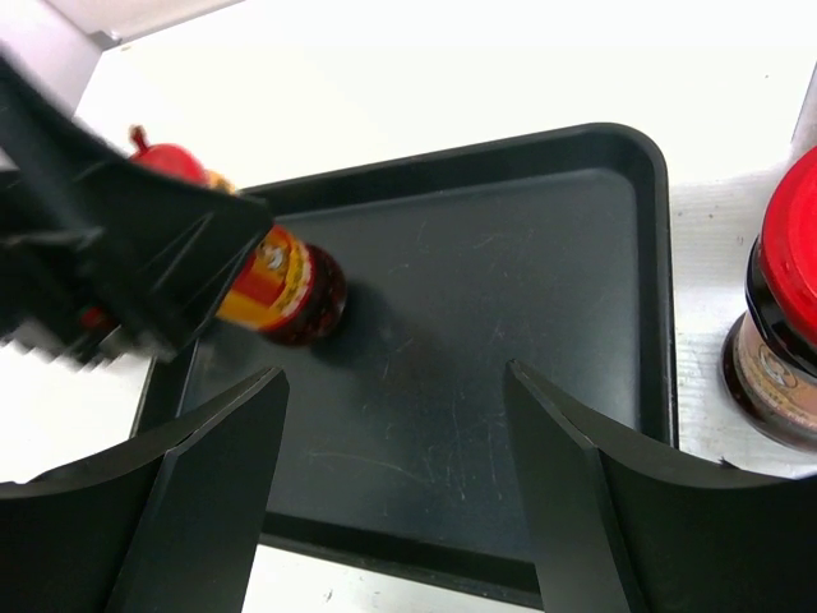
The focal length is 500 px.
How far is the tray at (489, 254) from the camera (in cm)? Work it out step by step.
Physical size ≈ 24.0 cm
Edges: (395, 161), (411, 577)
Size in pixels = sqrt((411 - 395)^2 + (577 - 161)^2) = 416 px
Depth = focal length * physical size / size in pixels = 500 * 24.0 / 416 = 28.8 cm
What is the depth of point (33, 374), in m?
0.475
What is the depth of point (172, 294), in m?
0.181
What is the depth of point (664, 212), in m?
0.238
